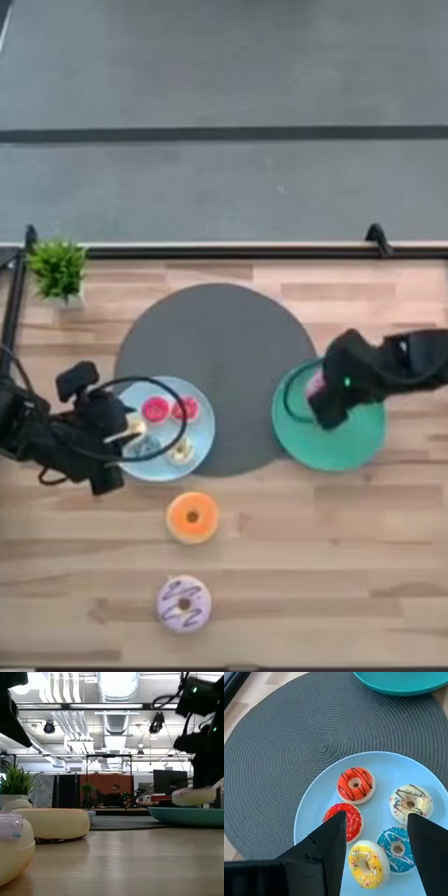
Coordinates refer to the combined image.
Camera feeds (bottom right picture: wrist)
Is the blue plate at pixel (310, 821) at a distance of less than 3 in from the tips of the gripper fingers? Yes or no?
no
